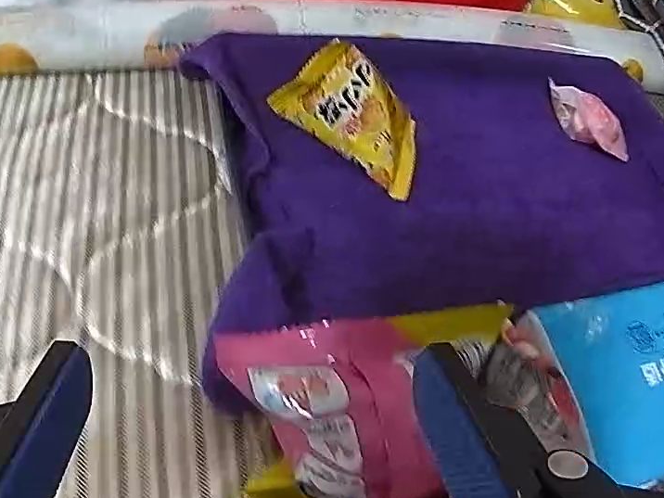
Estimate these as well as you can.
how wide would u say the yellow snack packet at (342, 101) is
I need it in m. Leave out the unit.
0.045

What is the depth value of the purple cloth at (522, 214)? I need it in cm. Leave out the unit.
30.9

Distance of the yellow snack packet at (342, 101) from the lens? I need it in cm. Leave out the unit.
29.3

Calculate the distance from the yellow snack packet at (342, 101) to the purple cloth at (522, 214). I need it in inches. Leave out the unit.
5.0

